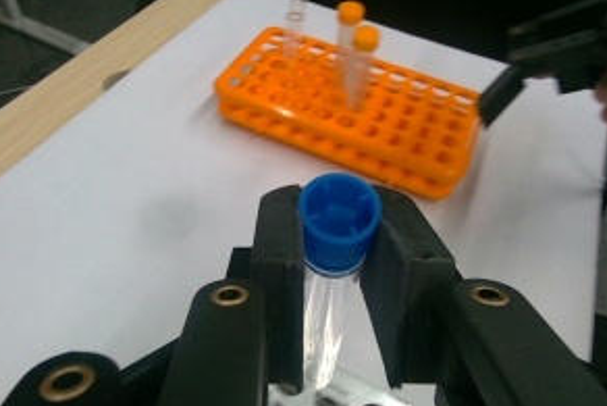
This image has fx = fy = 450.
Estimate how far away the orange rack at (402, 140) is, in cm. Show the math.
Physical size ≈ 24.0 cm
Opposite edges: (225, 69), (470, 151)
Apparent size = sqrt((470 - 225)^2 + (151 - 69)^2) = 258 px
Depth = focal length * physical size / apparent size = 450 * 24.0 / 258 = 41.9 cm
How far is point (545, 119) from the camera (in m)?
0.49
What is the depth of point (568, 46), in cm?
27.2
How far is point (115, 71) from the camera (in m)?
0.54
